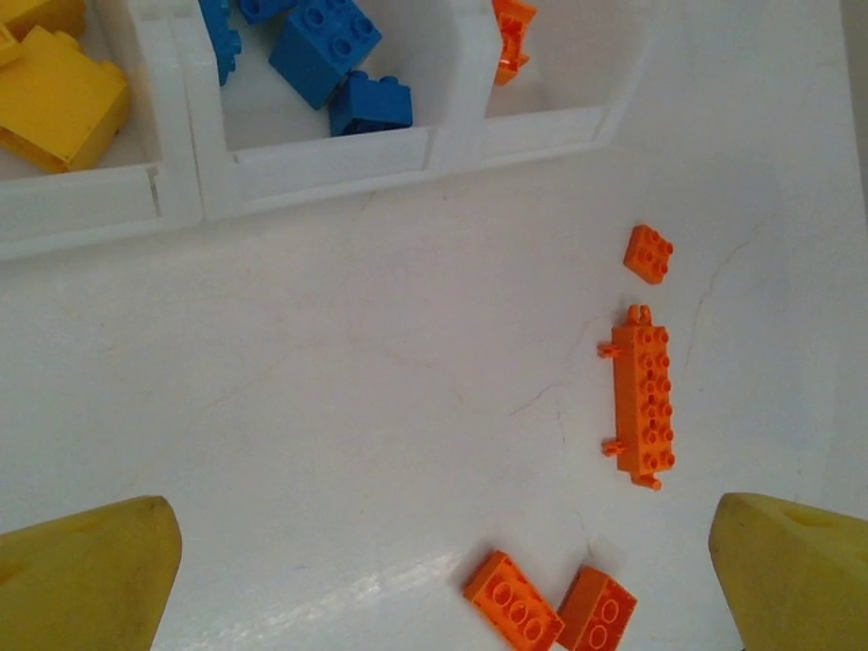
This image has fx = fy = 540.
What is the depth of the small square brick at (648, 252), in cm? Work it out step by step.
True size ~ 3.6 cm
Opposite edges: (641, 280), (655, 229)
Size in the image = sqrt((655 - 641)**2 + (280 - 229)**2) = 53 px
Distance = focal length * true size / size in the image = 540 * 3.6 / 53 = 36.7 cm
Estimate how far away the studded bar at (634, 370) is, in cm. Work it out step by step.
True size ~ 11.8 cm
Opposite edges: (631, 305), (640, 484)
Size in the image = sqrt((640 - 631)**2 + (484 - 305)**2) = 179 px
Distance = focal length * true size / size in the image = 540 * 11.8 / 179 = 35.6 cm
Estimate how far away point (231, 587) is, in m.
0.236
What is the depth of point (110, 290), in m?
0.222
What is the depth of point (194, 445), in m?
0.233
